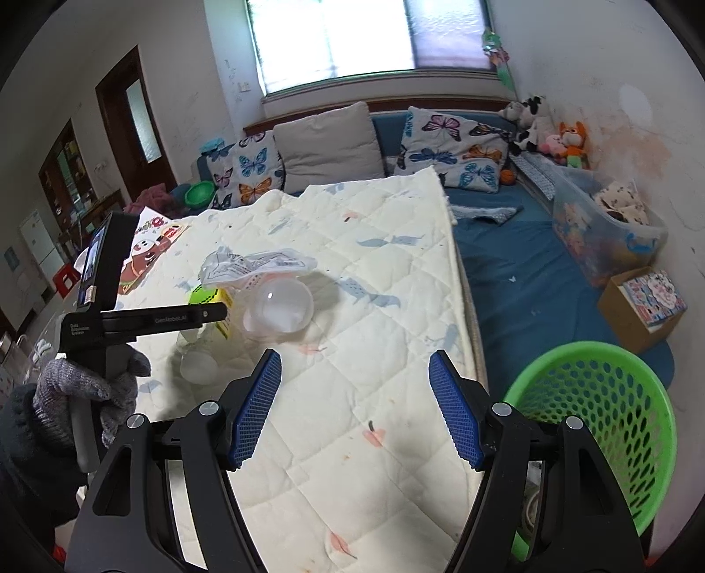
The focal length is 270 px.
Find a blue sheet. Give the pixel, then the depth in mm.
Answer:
(529,282), 672 mm

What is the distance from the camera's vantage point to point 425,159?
4.265 ft

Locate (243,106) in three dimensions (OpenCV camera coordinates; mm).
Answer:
(-893, -1436, 1708)

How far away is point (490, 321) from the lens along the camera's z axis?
2.033ft

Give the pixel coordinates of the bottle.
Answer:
(207,327)

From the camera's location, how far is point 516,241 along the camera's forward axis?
824 millimetres

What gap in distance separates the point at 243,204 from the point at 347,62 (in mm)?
1527

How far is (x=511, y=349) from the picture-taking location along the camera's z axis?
54.5 centimetres

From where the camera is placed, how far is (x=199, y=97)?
1435 millimetres

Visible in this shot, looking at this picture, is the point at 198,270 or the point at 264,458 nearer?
the point at 264,458

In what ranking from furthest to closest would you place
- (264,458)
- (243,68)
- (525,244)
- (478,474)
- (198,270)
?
(243,68) > (525,244) > (198,270) > (264,458) > (478,474)

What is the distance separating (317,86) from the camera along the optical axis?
5.966 feet

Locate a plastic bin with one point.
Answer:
[602, 233]

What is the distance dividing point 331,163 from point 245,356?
138.1 centimetres

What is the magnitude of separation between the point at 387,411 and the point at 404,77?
229.6cm

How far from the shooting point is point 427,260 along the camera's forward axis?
339 mm

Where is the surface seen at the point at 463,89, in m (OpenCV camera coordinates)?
(0.856, -1.542, 1.612)

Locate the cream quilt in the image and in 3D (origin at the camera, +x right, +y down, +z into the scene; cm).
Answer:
[374,353], at (1.9, 6.4, 25.0)

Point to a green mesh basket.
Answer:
(602, 423)

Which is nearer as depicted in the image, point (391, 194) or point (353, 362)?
point (353, 362)

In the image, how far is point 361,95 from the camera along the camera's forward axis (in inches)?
71.73

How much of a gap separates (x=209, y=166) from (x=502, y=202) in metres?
1.855

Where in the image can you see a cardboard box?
(642, 308)
